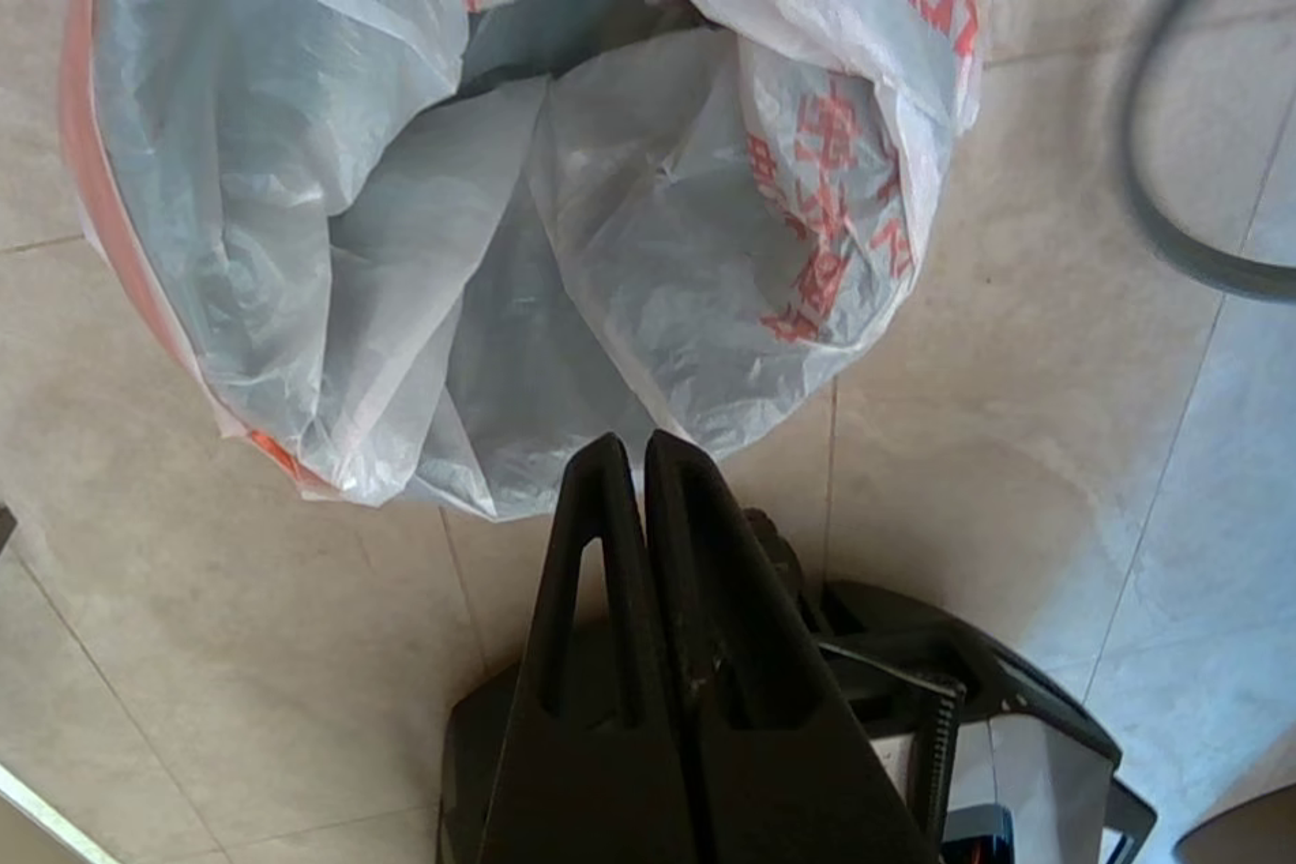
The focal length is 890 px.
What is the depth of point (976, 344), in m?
0.672
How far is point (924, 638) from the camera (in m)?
0.553
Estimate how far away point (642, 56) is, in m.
0.380
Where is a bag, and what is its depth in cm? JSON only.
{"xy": [530, 263], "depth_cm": 38.9}
